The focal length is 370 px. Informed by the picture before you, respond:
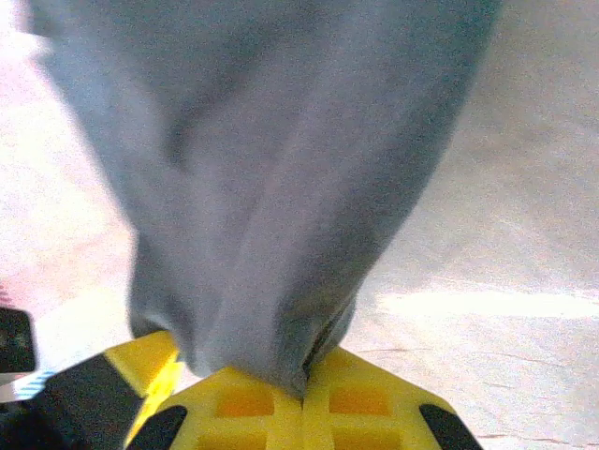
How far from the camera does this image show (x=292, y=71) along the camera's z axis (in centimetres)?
14.5

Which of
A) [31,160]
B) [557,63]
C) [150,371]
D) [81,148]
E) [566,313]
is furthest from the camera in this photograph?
[31,160]

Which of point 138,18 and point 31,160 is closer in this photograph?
point 138,18

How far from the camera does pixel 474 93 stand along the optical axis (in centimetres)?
11.6

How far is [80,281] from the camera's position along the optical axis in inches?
14.43

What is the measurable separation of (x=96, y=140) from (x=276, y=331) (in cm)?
21.1

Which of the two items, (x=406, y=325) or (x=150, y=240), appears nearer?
(x=406, y=325)

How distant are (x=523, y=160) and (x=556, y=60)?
1.15 inches

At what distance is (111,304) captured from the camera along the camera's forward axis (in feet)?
1.135

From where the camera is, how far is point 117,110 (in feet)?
0.701

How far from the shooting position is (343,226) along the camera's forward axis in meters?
0.112

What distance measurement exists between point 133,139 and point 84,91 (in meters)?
0.051

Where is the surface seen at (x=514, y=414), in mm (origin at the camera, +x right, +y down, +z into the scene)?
(93, 80, 155)

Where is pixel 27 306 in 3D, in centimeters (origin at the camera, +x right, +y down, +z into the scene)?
(-38.2, 11.4, 52.0)

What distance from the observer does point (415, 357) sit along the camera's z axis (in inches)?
6.78

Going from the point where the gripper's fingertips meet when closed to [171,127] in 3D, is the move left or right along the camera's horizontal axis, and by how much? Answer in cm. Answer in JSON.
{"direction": "left", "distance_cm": 6.6}

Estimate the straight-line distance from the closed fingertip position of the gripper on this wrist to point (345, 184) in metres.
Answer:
0.057

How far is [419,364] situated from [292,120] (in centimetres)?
12.5

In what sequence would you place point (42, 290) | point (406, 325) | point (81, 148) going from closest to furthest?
point (406, 325), point (81, 148), point (42, 290)

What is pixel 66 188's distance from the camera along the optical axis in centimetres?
30.1

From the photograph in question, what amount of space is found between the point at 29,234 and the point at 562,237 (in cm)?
46.6

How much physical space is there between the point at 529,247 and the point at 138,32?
0.198m

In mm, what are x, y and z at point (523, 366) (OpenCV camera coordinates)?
(90, 55, 144)

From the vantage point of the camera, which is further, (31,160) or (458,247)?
(31,160)

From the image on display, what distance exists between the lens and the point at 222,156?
179mm

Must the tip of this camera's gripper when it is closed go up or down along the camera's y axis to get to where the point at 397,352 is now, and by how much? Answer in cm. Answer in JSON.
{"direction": "down", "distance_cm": 2.6}

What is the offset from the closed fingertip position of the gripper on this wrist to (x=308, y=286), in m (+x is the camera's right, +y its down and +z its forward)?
(0.002, -0.019, 0.005)
